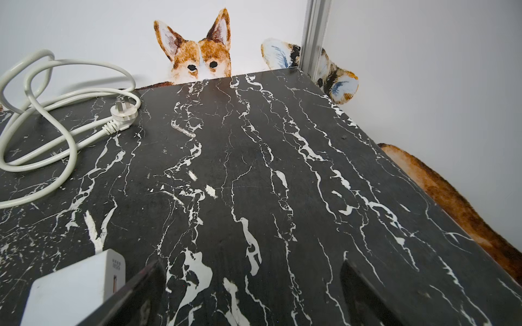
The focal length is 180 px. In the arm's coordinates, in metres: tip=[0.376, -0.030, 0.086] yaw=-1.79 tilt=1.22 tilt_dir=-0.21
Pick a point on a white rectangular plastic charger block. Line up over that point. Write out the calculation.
White rectangular plastic charger block: pixel (69, 292)
Spot straight below the gripper: (256, 298)
Offset right in the image ≈ -0.134 m
Offset up in the image ≈ -0.001 m
Image right, in the arm's axes = (cos(yaw), sin(yaw)) = (cos(-1.79), sin(-1.79)) = (-0.217, -0.976)
Image up, in the arm's axes = (-sin(yaw), cos(yaw)) = (0.976, -0.217)
Move = offset right × image right + offset up × image up = -0.134 × (-0.217, -0.976) + (-0.001) × (0.976, -0.217) = (0.028, 0.131) m
Goal = tip + move = (0.376, -0.030) + (0.028, 0.131) = (0.404, 0.101) m
Distance to move = √(0.028² + 0.131²) = 0.134 m
Lined up before the move (within 0.02 m)? 0.134 ≥ 0.02, so no
